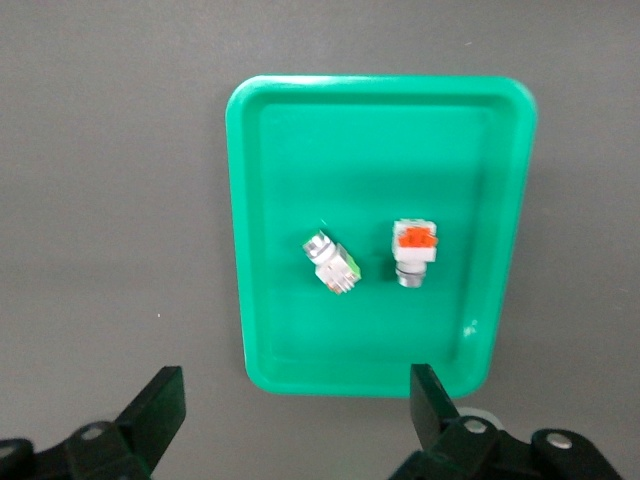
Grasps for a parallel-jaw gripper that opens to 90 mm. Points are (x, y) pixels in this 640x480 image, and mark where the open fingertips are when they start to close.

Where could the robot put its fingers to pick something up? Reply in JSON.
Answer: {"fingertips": [[380, 248], [438, 249]]}

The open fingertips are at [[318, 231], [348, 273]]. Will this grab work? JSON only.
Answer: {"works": false, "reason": "too_narrow"}

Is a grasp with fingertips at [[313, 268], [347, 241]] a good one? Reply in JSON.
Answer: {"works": true}

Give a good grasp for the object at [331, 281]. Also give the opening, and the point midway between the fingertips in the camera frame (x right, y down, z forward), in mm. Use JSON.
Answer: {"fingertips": [[310, 270], [350, 239]], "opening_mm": 54, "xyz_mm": [7, 11, 394]}

